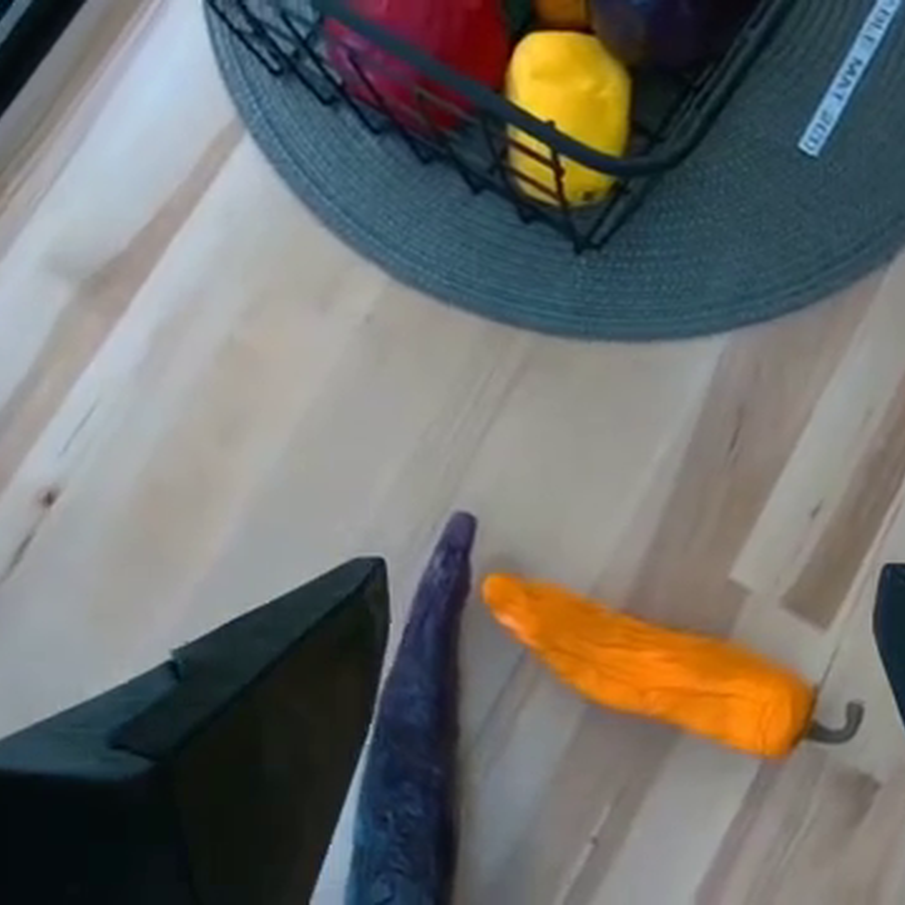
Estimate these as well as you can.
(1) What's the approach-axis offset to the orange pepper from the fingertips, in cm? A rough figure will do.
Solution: 15
